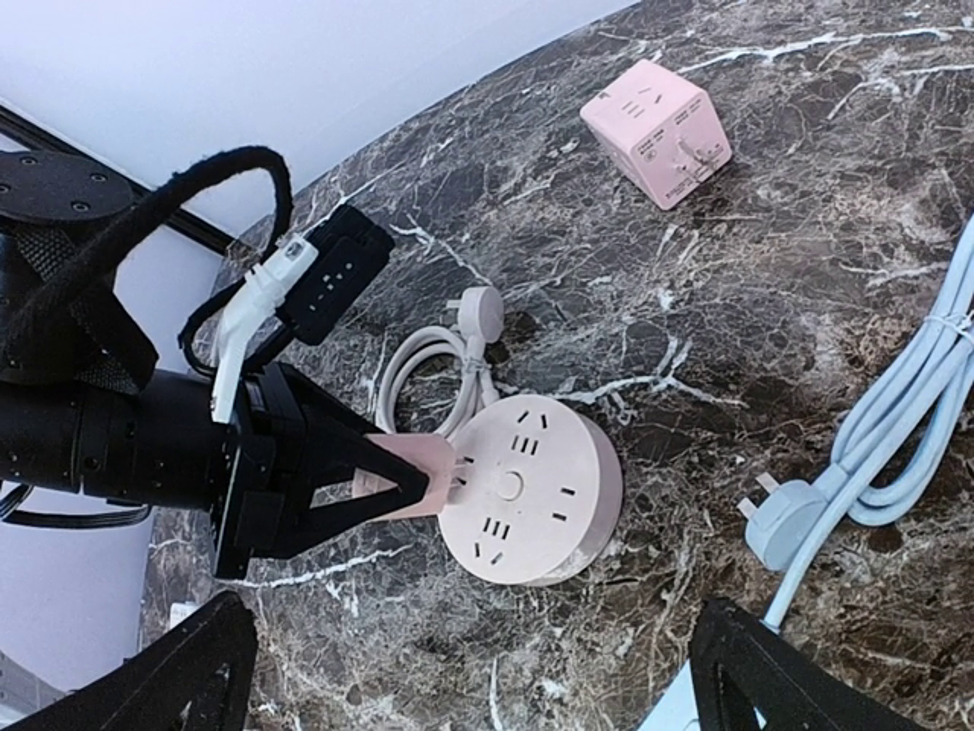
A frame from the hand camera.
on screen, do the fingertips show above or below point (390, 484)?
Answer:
The fingertips appear below point (390, 484) in the frame.
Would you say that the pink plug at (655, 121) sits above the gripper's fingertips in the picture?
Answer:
Yes.
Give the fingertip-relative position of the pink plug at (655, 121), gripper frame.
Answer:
Head 9.7 centimetres right, 10.0 centimetres up and 22.0 centimetres forward.
